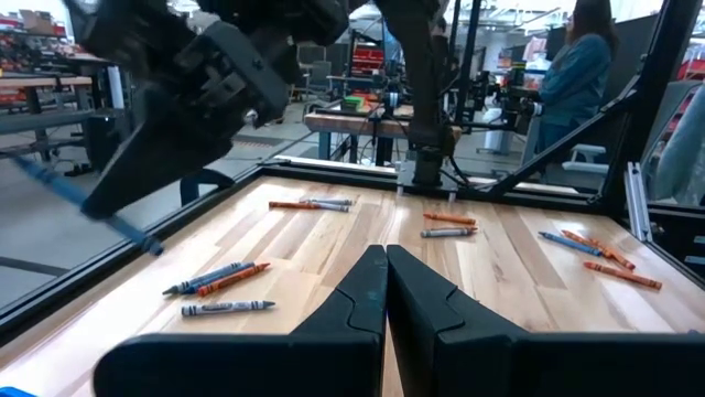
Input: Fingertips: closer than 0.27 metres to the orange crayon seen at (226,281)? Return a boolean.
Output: False
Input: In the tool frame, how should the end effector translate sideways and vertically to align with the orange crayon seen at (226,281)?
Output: Left 0.160 metres, down 0.173 metres
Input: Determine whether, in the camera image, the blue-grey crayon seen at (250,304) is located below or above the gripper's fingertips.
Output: Below
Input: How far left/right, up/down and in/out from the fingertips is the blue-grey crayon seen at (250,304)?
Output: Left 0.121 metres, down 0.175 metres, forward 0.218 metres
